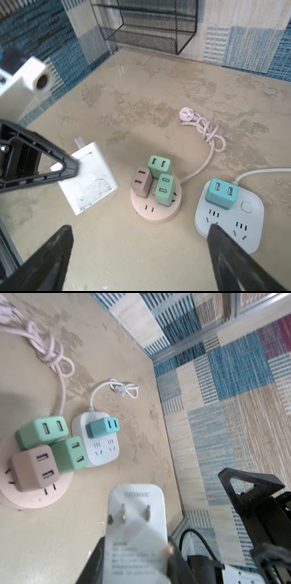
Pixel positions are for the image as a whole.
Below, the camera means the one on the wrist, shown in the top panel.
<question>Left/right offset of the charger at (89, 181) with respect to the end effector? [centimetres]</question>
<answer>Left 5.2 centimetres.</answer>
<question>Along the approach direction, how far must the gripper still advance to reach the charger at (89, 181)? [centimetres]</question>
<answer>~7.8 centimetres.</answer>
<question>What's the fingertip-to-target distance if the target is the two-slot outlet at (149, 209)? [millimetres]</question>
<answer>~220 millimetres.</answer>
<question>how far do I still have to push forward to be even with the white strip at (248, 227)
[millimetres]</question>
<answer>~113 millimetres.</answer>
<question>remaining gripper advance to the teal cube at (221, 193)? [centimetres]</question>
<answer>~12.9 centimetres.</answer>
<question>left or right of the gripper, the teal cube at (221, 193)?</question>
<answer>Right.</answer>
